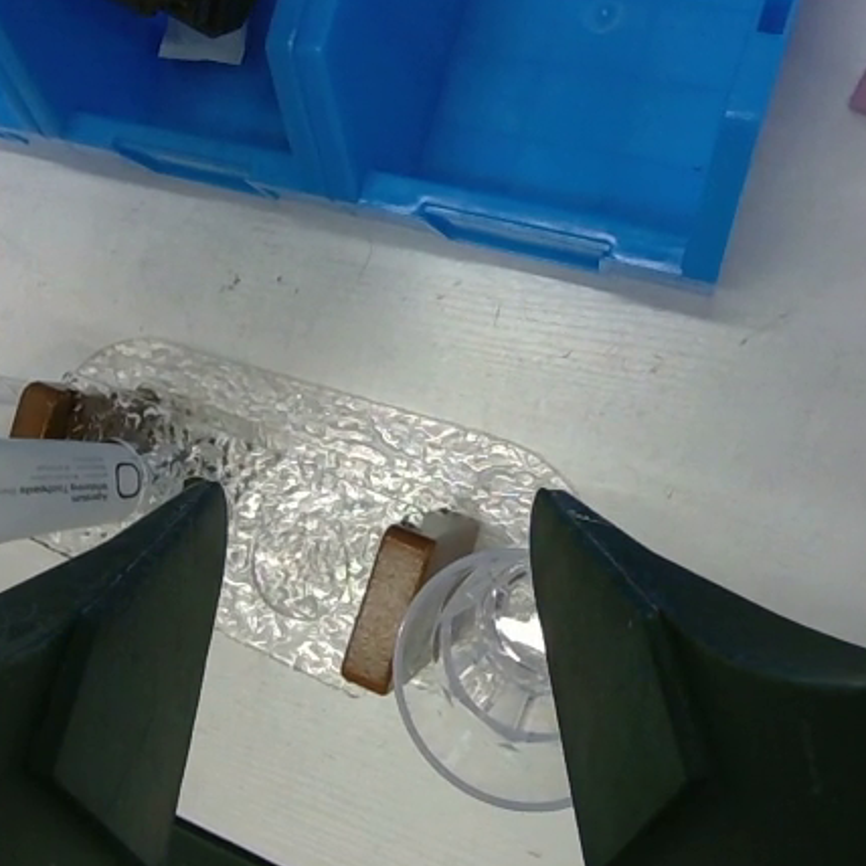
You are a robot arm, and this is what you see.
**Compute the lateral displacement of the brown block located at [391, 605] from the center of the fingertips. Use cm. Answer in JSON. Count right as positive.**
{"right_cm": 0.3}

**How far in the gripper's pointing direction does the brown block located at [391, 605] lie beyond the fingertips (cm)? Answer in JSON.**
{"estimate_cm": 4.6}

